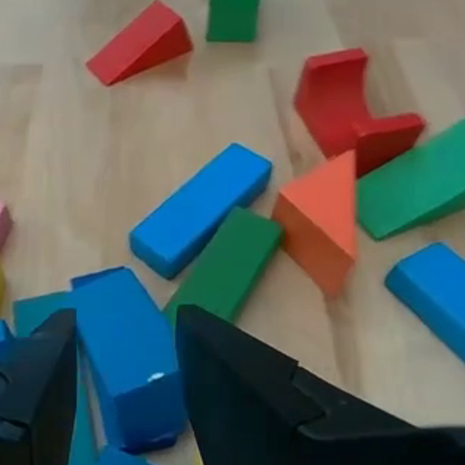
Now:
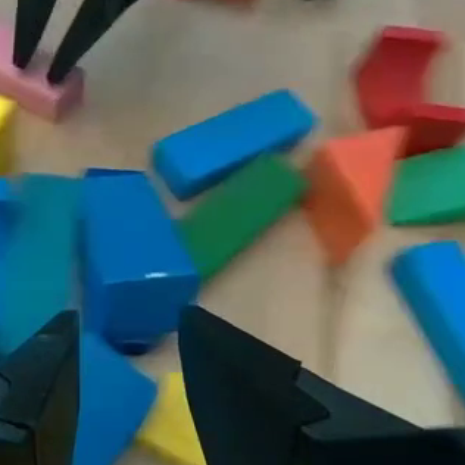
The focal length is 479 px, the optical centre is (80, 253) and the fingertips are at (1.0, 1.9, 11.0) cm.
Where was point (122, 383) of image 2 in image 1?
out of view
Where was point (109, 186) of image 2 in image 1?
[96, 290]
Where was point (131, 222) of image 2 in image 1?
[124, 325]
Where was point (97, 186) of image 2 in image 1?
[86, 293]
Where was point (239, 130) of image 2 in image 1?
[203, 195]
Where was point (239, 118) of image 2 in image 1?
[200, 184]
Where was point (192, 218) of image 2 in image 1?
[183, 294]
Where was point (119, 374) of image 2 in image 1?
out of view
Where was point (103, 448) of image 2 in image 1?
out of view
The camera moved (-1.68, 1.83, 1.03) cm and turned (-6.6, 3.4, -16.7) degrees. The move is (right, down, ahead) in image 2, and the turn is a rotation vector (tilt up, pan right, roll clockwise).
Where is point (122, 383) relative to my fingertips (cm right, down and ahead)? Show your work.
Same point in image 1: out of view, so can't triangulate
Depth ≈ 13.8 cm
Right of the camera = (x - centre x) * depth / focal length = (122 - 80) * 13.8 / 479 = 1.2 cm
Down from the camera = (y - centre y) * depth / focal length = (383 - 253) * 13.8 / 479 = 3.7 cm
Offset = (right, down, depth) - fingertips = (1.2, 3.7, 13.8) - (1.0, 1.9, 11.0) = (0.2, 1.8, 2.8) cm
Between the fingers? no
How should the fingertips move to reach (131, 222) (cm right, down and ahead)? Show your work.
Same point in image 1: (124, 325)
Lens distortion: small
Without the rotation = (124, 325) rotated by (6.6, -3.4, 16.7) degrees = (81, 275)
Parallax in y = 275 - 222 = 53 px
Pixels from centre = 275 - 253 = 22 px
Depth = (focal length * move down - pixels from centre * move ahead) / parallax = (479 * 1.83 - 22 * 1.03) / 53 = (876.57 - 22.66) / 53 = 853.91 / 53 = 16.1 cm
Right of the camera = (x - centre x) * depth / focal length = (131 - 80) * 16.1 / 479 = 1.7 cm
Down from the camera = (y - centre y) * depth / focal length = (222 - 253) * 16.1 / 479 = -1.0 cm
Offset = (right, down, depth) - fingertips = (1.7, -1.0, 16.1) - (1.0, 1.9, 11.0) = (0.7, -2.9, 5.1) cm
Between the fingers? no
